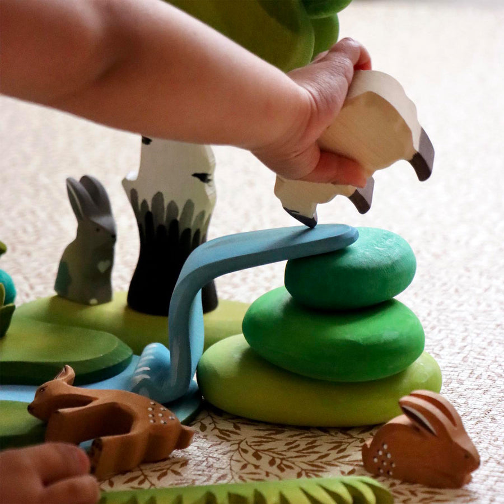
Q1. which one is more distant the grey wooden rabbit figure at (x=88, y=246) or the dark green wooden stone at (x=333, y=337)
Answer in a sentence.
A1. Between the dark green wooden stone at (x=333, y=337) and the grey wooden rabbit figure at (x=88, y=246), the one that lies farther from the camera is the grey wooden rabbit figure.

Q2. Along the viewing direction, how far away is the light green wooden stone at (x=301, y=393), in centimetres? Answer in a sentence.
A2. The light green wooden stone at (x=301, y=393) is at a depth of 52.3 cm.

